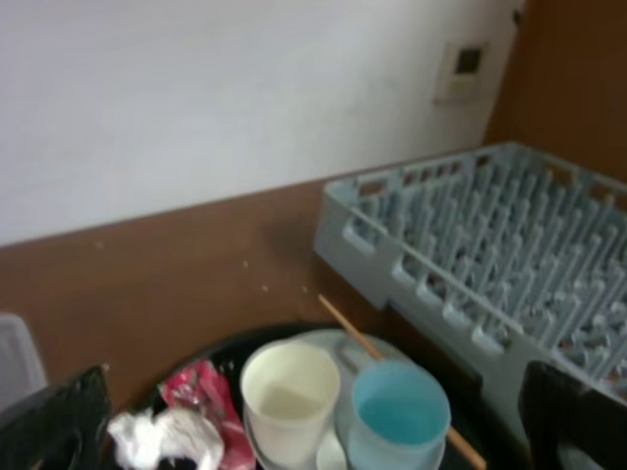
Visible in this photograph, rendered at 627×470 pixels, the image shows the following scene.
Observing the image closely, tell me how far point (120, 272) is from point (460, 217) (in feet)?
1.73

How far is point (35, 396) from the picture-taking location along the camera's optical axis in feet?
0.25

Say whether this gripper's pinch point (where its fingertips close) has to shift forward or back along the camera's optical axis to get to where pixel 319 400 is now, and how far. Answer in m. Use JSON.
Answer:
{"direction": "forward", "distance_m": 0.250}

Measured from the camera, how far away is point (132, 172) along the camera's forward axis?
63.7cm

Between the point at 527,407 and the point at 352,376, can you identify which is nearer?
the point at 527,407

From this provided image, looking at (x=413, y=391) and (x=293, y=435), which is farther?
(x=413, y=391)

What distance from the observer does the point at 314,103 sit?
0.76m

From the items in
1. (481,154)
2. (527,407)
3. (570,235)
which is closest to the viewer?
(527,407)

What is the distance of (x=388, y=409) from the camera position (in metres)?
0.36

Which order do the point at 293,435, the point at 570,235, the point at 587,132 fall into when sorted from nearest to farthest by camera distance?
the point at 293,435 < the point at 570,235 < the point at 587,132

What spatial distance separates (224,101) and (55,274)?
0.34 m

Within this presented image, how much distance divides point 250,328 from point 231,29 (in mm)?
431

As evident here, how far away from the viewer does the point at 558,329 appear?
50.2 centimetres

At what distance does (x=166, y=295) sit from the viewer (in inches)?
20.59

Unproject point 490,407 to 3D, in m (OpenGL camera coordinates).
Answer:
(0.171, -0.167, -0.406)

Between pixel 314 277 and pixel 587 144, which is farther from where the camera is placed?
pixel 587 144

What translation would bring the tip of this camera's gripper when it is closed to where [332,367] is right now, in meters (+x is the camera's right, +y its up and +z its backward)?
(0.015, -0.071, -0.240)

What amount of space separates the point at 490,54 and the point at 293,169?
562mm

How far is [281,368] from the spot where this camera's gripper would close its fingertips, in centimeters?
27.1

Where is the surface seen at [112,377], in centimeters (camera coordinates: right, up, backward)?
(-19.6, -14.0, -41.4)

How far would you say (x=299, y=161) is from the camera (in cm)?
80.6

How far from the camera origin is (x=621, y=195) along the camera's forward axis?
0.73 m

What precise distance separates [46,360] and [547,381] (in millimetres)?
474

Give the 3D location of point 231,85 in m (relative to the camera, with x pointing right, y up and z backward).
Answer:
(-0.127, 0.232, -0.659)

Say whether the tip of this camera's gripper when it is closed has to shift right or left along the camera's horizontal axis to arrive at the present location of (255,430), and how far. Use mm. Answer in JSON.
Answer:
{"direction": "left", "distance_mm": 45}

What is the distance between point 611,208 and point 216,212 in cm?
68.4

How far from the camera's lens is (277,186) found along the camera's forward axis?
80.5cm
